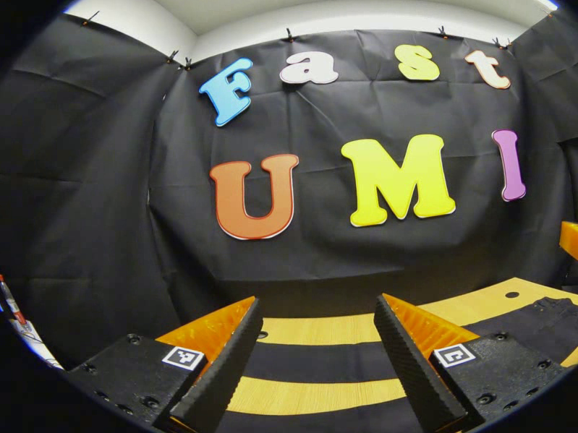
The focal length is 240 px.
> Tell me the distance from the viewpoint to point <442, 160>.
approximately 606 mm
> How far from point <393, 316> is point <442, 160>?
approximately 711 mm
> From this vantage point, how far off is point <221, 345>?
approximately 93 mm
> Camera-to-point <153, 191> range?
approximately 782 mm
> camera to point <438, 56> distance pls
approximately 613 mm
